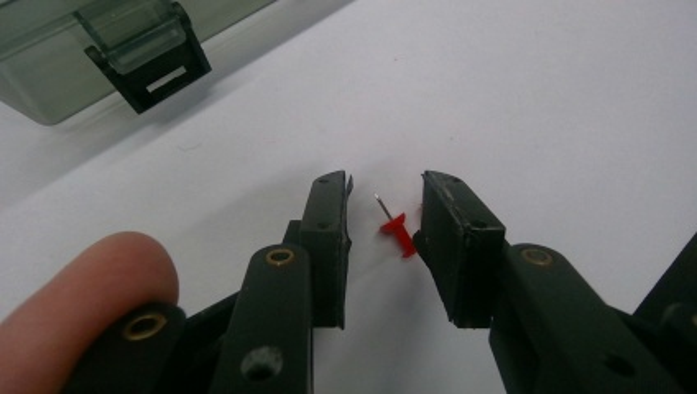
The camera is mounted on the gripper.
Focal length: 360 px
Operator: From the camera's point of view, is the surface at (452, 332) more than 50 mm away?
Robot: yes
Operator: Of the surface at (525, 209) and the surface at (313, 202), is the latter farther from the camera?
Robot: no
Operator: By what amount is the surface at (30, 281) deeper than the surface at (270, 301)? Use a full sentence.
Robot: How much farther the surface at (30, 281) is than the surface at (270, 301) from the camera: 41 mm.
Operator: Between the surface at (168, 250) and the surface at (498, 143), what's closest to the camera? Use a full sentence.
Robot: In the comparison between the surface at (168, 250) and the surface at (498, 143), the closer to the camera is the surface at (168, 250).
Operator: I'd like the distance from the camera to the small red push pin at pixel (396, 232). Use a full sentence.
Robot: The small red push pin at pixel (396, 232) sits 116 mm from the camera.
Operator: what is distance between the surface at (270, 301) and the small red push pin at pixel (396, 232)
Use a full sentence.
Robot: The Euclidean distance from the surface at (270, 301) to the small red push pin at pixel (396, 232) measures 66 mm.
